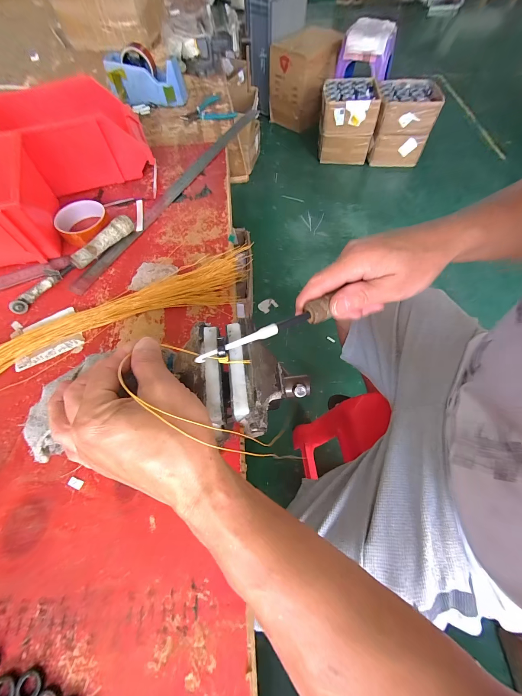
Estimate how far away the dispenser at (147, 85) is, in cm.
76.2
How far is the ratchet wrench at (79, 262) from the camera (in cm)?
42.6
